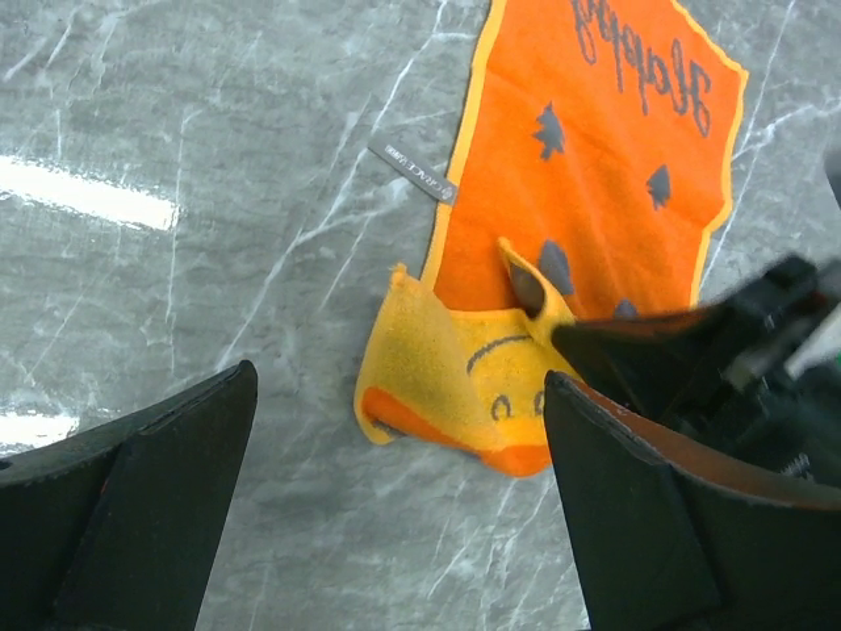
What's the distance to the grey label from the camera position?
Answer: The depth is 29.4 cm.
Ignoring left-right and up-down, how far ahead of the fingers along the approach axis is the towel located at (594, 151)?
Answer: About 23.4 cm along the axis.
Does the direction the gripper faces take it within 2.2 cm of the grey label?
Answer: no
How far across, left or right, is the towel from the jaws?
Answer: Close to 12.4 cm to the right.
